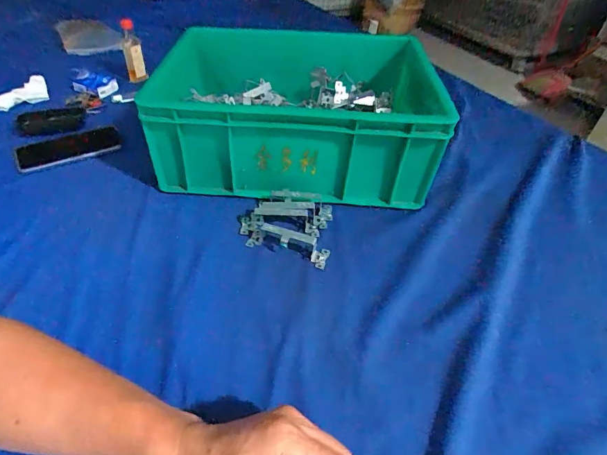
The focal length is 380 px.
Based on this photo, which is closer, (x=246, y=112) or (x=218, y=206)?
(x=246, y=112)

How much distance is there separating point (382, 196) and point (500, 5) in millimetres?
2461

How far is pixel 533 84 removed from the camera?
8.185 ft

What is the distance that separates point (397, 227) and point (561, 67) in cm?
249.5

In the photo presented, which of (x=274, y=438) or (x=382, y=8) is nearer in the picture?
(x=274, y=438)

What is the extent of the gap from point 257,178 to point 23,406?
0.366 m

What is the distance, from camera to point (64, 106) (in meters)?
0.699

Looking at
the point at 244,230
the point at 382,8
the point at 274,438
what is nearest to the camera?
the point at 274,438

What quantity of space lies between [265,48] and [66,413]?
611 mm

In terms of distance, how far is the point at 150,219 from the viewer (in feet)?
1.819

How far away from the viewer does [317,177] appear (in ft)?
1.769

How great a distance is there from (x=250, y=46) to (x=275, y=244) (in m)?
0.380

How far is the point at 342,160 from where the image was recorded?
0.519 metres

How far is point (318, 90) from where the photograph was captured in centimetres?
64.9

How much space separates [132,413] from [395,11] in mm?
2745

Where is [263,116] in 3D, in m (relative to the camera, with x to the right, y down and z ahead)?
(-0.049, -0.135, 0.464)

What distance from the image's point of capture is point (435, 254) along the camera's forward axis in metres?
0.501

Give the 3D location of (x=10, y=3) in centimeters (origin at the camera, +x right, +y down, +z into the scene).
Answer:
(-80.9, -62.0, 100.0)

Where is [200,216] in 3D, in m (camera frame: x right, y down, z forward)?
(-0.151, -0.017, 0.548)

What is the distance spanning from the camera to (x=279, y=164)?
525 mm

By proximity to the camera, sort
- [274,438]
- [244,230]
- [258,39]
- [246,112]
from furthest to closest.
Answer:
[258,39] → [244,230] → [246,112] → [274,438]

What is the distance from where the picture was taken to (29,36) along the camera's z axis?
969 mm

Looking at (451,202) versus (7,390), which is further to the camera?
(451,202)
